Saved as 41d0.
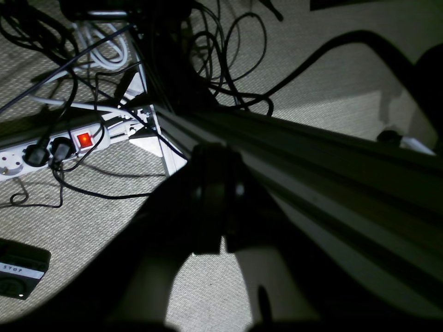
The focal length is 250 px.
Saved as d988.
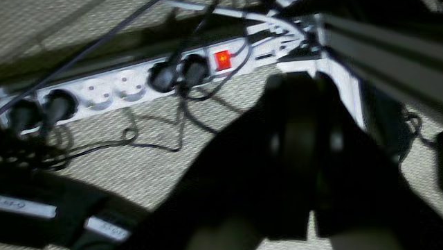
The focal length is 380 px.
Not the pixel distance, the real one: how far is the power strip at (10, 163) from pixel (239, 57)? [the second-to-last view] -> 51.9 cm
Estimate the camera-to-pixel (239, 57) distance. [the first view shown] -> 60.1 cm
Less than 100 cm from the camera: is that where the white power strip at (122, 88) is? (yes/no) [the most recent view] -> Yes
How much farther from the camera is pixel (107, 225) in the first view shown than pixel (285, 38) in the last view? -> 15.4 cm
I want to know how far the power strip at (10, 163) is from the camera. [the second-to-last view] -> 43.5 cm
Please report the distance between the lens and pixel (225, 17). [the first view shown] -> 55.8 cm
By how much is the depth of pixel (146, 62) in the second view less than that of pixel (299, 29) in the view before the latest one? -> 11.7 cm
